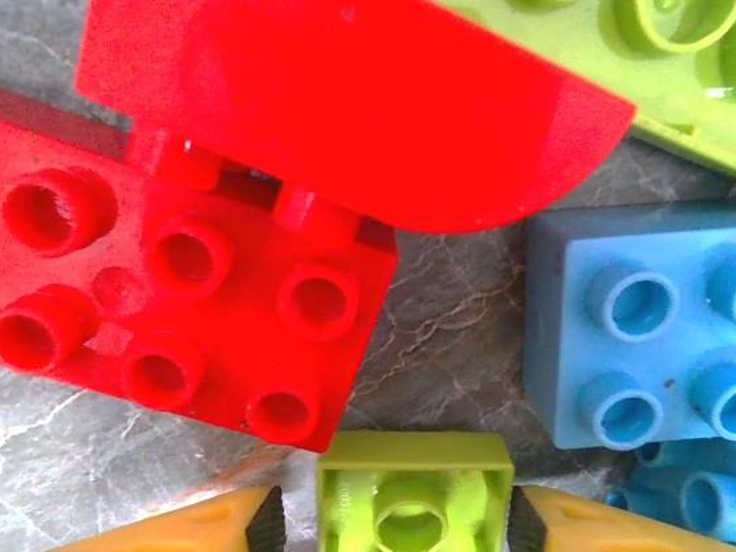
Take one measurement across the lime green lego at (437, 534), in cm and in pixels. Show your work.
Real size ≈ 3.2 cm
Opposite edges: (320, 534), (503, 534)
Size in the image = 503 − 320 = 183 px
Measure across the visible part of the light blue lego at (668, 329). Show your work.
Real size ≈ 3.4 cm
Opposite edges: (668, 206), (668, 439)
Size in the image = 439 − 206 = 233 px
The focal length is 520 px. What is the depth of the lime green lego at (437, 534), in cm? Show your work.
Distance = focal length × real size / size in the image = 520 × 3.2 / 183 = 9.1 cm
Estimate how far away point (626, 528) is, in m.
0.072
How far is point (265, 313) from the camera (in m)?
0.066
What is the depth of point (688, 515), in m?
0.080
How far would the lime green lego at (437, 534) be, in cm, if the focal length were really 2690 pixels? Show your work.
Distance = focal length × real size / size in the image = 2690 × 3.2 / 183 = 47.0 cm
